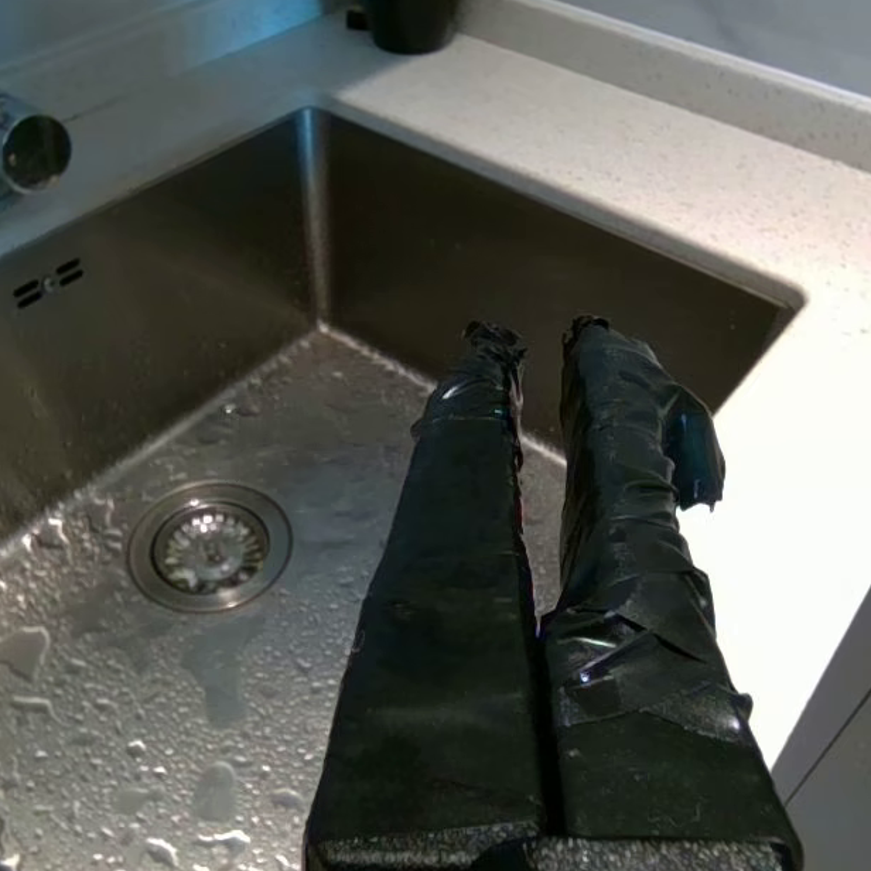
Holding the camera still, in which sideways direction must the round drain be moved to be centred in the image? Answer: Right
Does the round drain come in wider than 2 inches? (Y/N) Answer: Y
